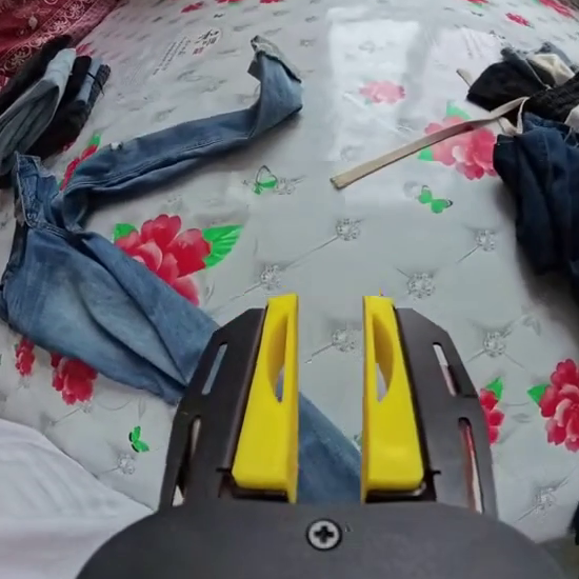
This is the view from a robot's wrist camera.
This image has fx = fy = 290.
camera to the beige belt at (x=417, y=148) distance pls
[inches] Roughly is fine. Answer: About 17 inches from the camera.
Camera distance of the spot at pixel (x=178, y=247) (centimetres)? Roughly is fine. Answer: Around 45 centimetres.
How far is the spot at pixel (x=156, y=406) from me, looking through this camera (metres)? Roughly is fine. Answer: 0.39 metres or so.
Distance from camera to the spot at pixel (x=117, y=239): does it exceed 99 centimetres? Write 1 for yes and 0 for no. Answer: 0
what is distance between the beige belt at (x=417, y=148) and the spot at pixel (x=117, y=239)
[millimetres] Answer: The distance is about 537 millimetres.
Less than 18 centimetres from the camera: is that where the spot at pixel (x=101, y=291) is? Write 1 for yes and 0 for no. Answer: 0
